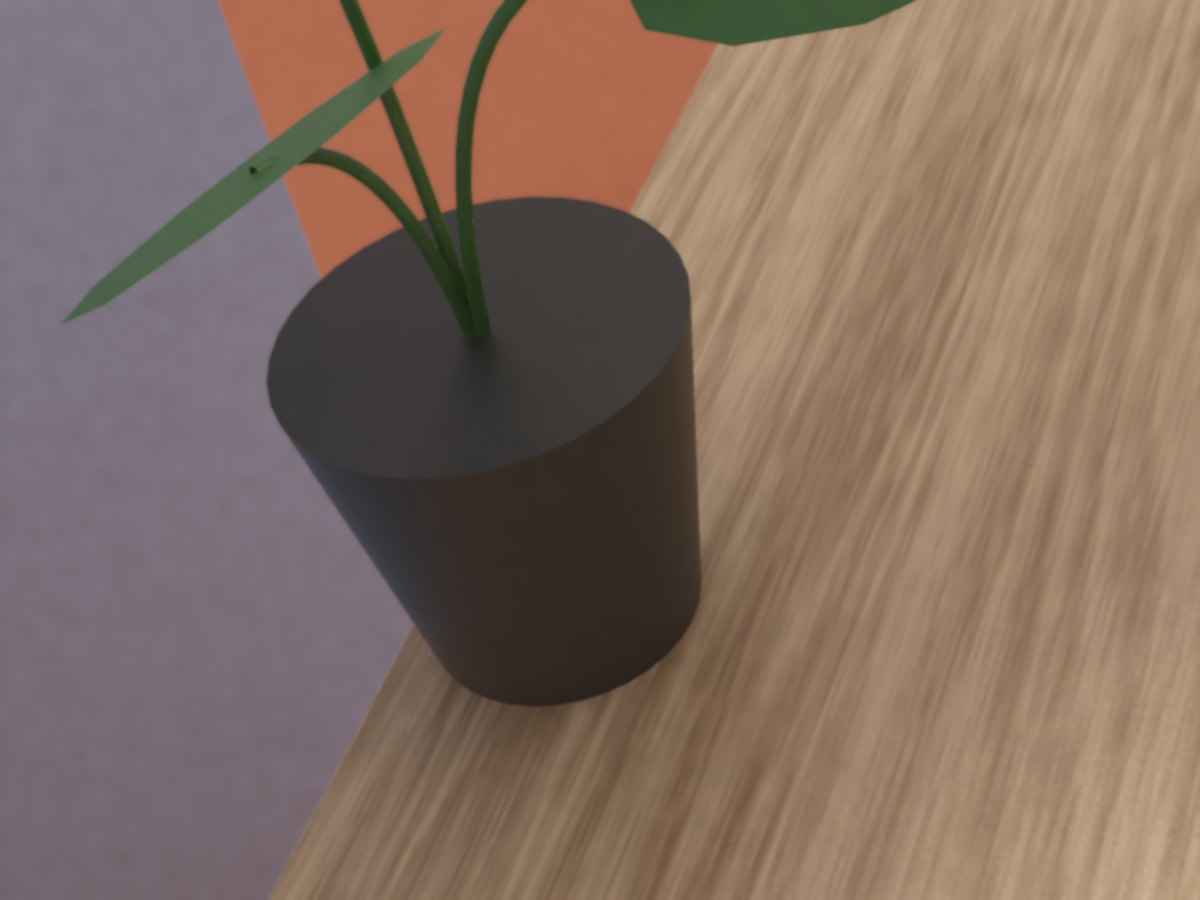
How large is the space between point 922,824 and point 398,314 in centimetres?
18.1

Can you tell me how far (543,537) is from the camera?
0.597 metres

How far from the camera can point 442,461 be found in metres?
0.581

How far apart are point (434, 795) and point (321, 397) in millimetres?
108

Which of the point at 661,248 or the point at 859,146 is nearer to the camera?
the point at 661,248

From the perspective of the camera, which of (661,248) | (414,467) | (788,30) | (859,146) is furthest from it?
(859,146)

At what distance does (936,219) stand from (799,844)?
0.805 feet

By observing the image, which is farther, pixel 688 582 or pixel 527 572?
pixel 688 582

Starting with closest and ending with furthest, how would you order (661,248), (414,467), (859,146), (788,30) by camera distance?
1. (788,30)
2. (414,467)
3. (661,248)
4. (859,146)

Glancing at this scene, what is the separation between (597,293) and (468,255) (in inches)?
1.53

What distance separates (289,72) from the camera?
2.408m

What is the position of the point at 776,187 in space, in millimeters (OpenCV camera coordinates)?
(57, -85, 801)

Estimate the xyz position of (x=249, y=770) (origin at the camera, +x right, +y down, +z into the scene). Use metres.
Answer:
(-0.154, 0.141, 1.092)

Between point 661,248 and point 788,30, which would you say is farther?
point 661,248

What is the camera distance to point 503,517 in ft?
1.931

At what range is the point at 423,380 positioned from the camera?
60.5cm

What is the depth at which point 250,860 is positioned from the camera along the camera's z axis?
1.099m

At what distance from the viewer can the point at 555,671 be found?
2.095 feet

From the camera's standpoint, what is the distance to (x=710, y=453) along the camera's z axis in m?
0.711

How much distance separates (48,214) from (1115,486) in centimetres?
44.4

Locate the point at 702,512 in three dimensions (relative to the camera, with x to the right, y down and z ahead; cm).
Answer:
(2.9, 1.7, 69.4)

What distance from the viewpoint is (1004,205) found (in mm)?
767

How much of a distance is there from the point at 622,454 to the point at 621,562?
3.7cm
